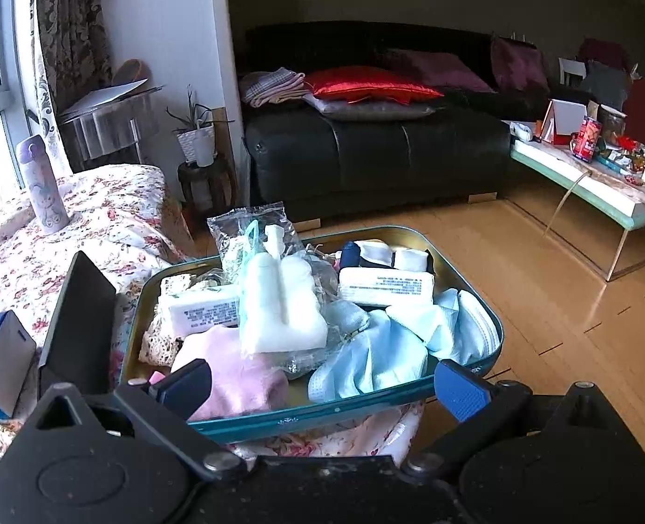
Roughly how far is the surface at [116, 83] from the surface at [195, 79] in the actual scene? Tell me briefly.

Measured point to point, the surface at [116, 83] and the surface at [195, 79] are 0.297 meters apart.

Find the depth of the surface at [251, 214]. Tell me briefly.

From where the picture was taken, the surface at [251, 214] is about 0.313 meters away.

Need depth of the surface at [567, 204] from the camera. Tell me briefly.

The depth of the surface at [567, 204] is 1.229 meters.

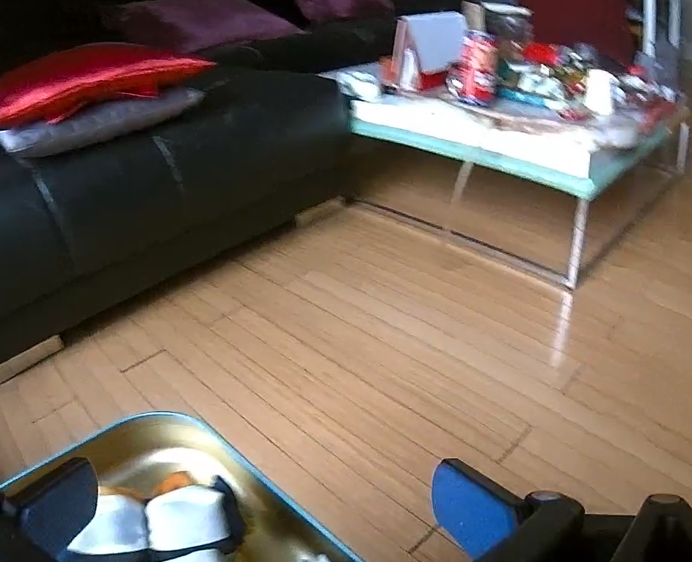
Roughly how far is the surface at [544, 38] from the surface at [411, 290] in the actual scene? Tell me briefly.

Measured point to point, the surface at [544, 38] and the surface at [411, 290] are 2.092 meters apart.

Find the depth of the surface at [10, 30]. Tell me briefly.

From where the picture was taken, the surface at [10, 30] is about 1.622 meters away.

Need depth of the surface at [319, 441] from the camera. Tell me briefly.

The depth of the surface at [319, 441] is 0.732 meters.

